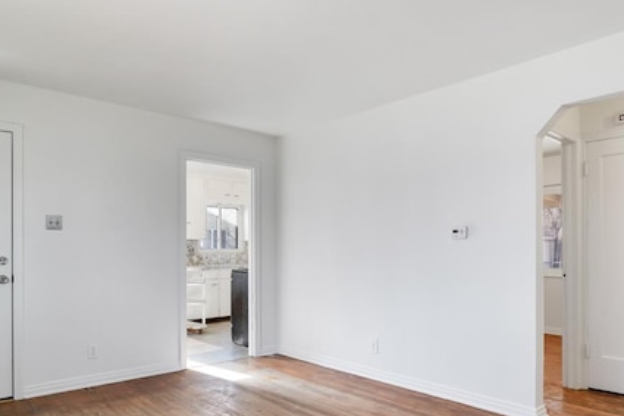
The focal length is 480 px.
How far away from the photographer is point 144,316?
4502mm

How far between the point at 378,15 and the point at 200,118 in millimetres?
2622

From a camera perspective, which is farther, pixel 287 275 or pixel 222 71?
pixel 287 275

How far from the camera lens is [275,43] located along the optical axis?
3.10 m

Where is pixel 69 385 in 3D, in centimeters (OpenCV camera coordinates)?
(-202, 149, 403)

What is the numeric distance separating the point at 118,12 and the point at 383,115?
237 centimetres

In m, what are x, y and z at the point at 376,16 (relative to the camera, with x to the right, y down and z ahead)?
(0.36, -1.05, 2.73)

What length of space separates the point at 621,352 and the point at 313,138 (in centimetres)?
344

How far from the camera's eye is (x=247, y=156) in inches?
211

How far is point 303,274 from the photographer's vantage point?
5.16 m

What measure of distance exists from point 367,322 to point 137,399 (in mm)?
2058

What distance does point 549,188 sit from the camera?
6.42 metres

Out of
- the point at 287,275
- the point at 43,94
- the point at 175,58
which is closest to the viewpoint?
the point at 175,58

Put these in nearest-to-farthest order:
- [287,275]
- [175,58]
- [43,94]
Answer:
[175,58] → [43,94] → [287,275]

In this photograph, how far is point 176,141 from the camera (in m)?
4.83

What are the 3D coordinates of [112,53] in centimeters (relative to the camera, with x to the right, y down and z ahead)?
(-130, -100, 331)

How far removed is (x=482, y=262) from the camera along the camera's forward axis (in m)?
3.48

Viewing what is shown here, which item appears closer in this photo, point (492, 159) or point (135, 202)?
point (492, 159)

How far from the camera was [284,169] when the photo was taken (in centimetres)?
552

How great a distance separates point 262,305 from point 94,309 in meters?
1.75

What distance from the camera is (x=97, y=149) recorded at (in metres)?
4.35

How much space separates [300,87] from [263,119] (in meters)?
1.04

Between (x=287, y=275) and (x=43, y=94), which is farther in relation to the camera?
(x=287, y=275)
